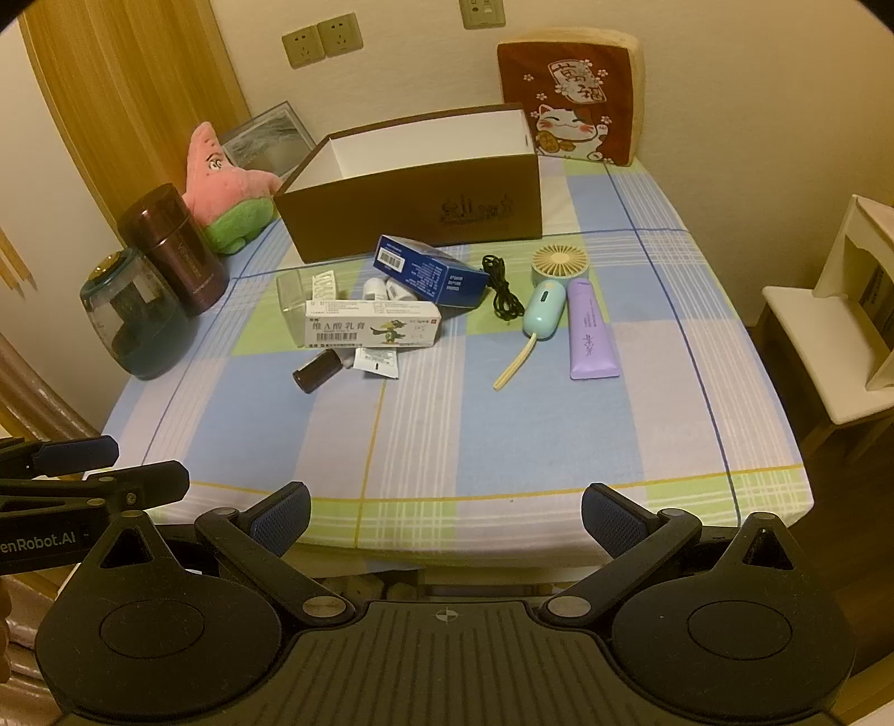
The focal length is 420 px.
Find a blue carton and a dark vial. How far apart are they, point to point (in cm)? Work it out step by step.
Blue carton: at (430, 271), depth ≈ 40.7 cm
Dark vial: at (318, 371), depth ≈ 40.7 cm
Offset in the image plane ≈ 15.0 cm
Depth offset = 40.7 − 40.7 = 0.0 cm
Straight-line distance = √(offset in the image plane² + depth offset²) = √(15.0² + 0.0²) = 15.0 cm
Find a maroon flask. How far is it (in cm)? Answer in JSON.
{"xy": [172, 251], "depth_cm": 48.1}
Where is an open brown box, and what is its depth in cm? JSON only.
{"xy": [413, 206], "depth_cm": 48.8}
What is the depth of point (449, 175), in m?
0.449
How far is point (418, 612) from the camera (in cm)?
5.6
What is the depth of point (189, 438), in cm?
40.6
